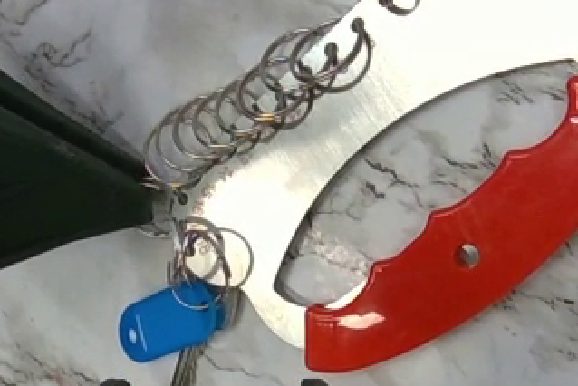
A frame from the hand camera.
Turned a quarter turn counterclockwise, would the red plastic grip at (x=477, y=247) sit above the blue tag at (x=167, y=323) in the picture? yes
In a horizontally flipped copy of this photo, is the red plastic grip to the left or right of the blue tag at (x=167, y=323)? left
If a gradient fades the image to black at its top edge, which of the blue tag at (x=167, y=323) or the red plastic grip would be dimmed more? the red plastic grip
